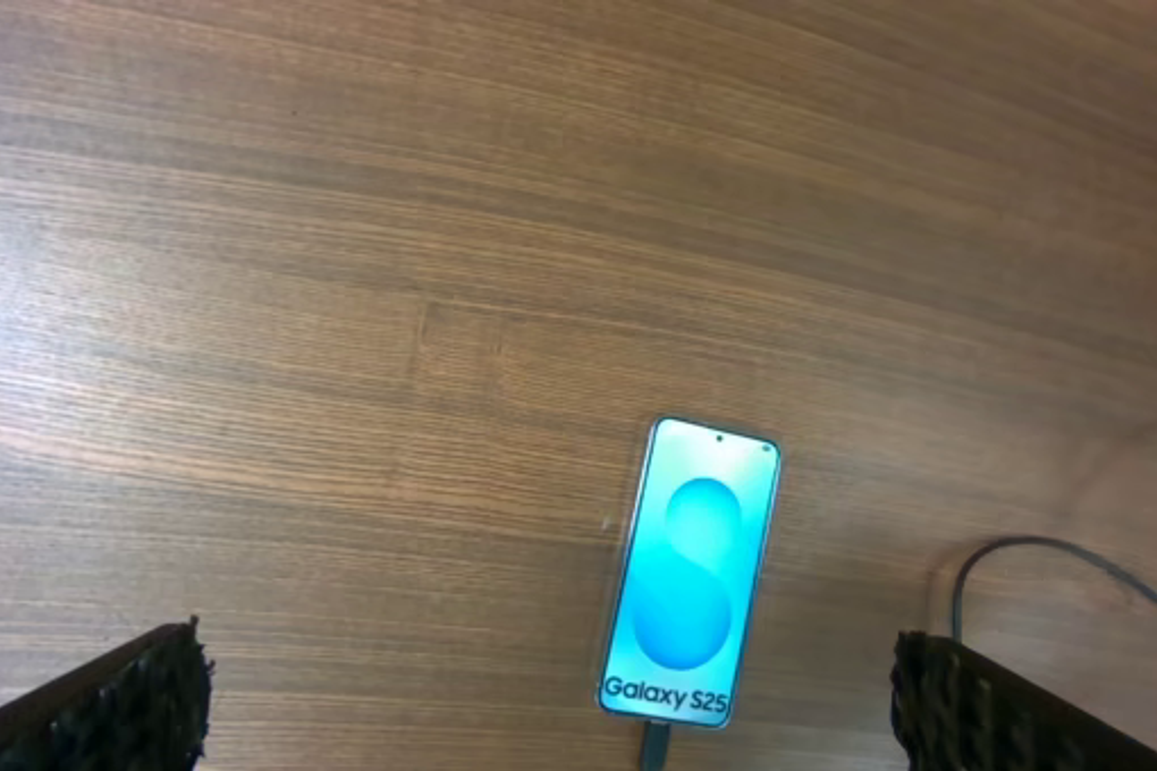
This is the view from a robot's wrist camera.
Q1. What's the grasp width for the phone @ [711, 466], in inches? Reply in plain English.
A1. The phone @ [711, 466] measures 2.7 in across.

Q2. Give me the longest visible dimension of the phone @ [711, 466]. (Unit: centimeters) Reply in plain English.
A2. At full length, the phone @ [711, 466] measures close to 14.6 cm.

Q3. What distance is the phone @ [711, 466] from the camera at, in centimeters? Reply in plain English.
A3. The phone @ [711, 466] sits 36.9 cm from the camera.

